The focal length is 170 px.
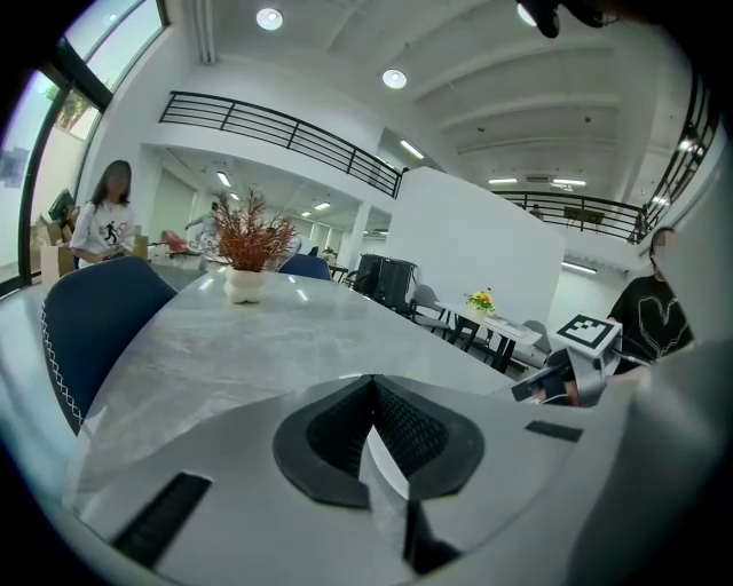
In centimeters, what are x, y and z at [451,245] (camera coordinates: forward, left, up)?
(300.0, -153.8, 86.7)

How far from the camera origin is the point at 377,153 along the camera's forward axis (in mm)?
4491

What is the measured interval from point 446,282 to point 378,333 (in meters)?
2.943

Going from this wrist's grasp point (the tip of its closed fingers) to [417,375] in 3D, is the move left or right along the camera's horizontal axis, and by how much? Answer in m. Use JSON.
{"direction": "right", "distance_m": 0.080}

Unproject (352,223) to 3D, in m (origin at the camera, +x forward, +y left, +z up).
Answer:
(5.461, 0.558, 2.244)

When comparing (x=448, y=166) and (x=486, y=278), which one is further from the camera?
(x=448, y=166)

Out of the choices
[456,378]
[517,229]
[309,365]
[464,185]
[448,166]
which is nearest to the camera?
[309,365]

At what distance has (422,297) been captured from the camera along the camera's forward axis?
199.2 cm

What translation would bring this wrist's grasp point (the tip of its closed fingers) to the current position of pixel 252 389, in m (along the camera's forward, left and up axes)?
(0.059, 0.147, -0.064)

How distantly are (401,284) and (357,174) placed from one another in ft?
10.319

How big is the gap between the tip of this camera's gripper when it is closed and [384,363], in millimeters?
218

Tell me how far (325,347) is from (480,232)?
3.214 m

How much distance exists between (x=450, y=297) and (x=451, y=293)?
0.065 m

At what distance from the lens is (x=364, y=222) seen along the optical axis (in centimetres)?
425.0

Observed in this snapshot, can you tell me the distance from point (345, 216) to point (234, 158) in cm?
355.3

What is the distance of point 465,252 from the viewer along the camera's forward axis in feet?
9.127

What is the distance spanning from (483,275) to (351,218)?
4310 mm

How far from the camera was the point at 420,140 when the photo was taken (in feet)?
13.694

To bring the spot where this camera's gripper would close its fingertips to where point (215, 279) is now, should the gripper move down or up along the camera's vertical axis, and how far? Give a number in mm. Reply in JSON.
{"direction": "up", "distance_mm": 94}

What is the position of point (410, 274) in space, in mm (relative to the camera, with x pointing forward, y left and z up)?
(3352, -815, 352)

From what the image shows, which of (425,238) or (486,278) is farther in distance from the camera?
(425,238)

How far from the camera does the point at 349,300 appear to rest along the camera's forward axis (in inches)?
27.53

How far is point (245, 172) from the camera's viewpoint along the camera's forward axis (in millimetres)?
3188

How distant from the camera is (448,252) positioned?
3044 mm

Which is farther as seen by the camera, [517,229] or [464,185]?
[464,185]

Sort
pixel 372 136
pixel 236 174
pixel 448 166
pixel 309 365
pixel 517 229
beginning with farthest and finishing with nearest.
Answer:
pixel 448 166
pixel 372 136
pixel 236 174
pixel 517 229
pixel 309 365

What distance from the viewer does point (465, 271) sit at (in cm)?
275.1
